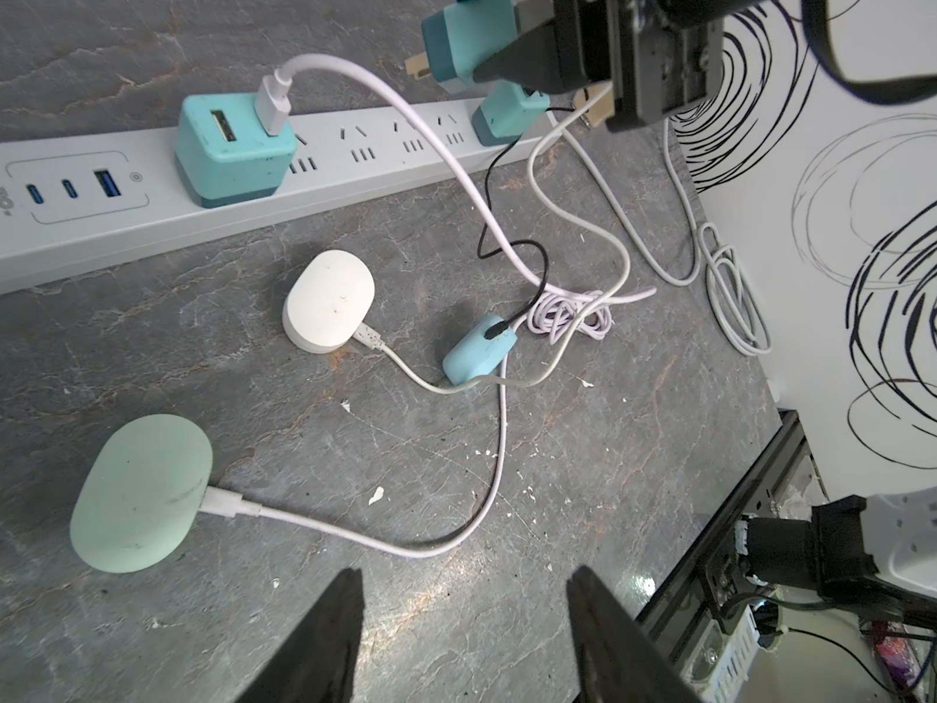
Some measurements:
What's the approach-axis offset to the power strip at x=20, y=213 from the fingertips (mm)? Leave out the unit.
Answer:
100
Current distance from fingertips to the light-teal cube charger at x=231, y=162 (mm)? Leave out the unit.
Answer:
172
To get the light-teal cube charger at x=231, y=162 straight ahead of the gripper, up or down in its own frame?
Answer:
up
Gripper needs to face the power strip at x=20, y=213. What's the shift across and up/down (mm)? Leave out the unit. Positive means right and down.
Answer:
-175, -65
